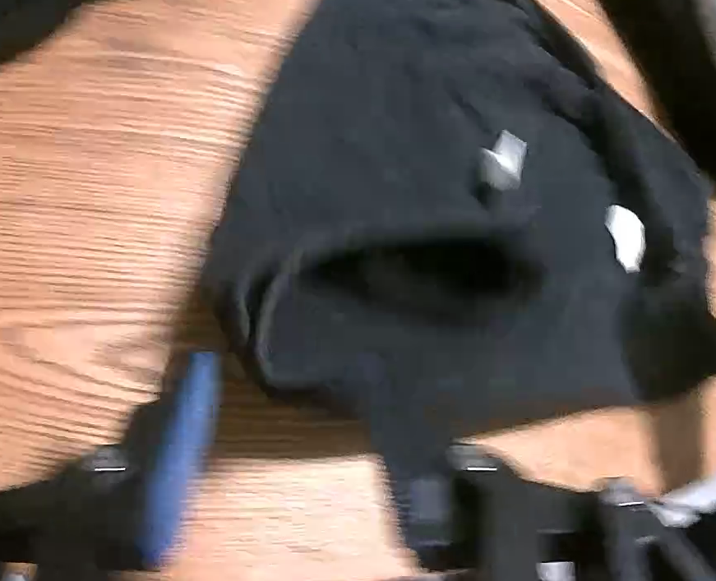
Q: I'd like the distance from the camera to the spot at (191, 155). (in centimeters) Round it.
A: 26 cm
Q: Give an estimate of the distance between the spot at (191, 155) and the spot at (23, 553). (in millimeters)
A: 239 mm
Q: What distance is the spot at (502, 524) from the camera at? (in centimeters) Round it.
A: 7 cm
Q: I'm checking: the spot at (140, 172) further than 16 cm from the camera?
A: Yes
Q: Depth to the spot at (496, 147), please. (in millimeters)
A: 330 mm
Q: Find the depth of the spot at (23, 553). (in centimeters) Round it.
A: 6 cm
